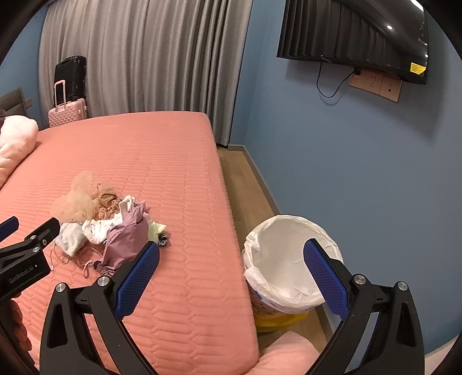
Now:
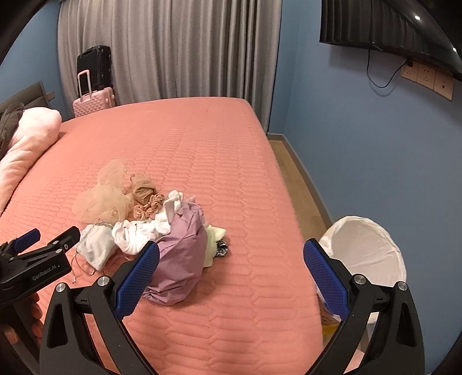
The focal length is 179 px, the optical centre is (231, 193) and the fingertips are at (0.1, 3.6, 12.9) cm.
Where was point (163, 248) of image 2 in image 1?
[114, 234]
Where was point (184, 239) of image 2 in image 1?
[128, 226]
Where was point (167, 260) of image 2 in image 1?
[117, 242]
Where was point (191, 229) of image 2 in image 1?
[133, 219]
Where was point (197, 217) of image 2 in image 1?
[138, 211]
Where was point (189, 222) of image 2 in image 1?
[132, 215]
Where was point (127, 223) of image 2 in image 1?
[94, 221]
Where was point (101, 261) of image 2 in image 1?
[73, 249]
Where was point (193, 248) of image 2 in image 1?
[135, 233]
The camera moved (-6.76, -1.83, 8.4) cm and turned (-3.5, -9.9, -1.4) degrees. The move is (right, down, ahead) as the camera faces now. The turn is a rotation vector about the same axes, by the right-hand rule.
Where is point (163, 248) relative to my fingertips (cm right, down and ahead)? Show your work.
Same point in image 1: (114, 234)
Lens distortion: too large to triangulate
Depth by eye ≈ 19.0 cm
Right of the camera ≈ -7.9 cm
Down from the camera ≈ 6.4 cm
From the fingertips = (right, down, depth) − fingertips = (-7.9, 6.4, 19.0) − (0.1, 3.6, 12.9) = (-8.0, 2.8, 6.1) cm
Between the fingers? no
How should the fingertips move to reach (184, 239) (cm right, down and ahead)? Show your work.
Same point in image 1: (128, 226)
Lens distortion: too large to triangulate
Depth by eye ≈ 19.2 cm
Right of the camera ≈ -5.3 cm
Down from the camera ≈ 5.2 cm
From the fingertips = (right, down, depth) − fingertips = (-5.3, 5.2, 19.2) − (0.1, 3.6, 12.9) = (-5.4, 1.6, 6.3) cm
Between the fingers? no
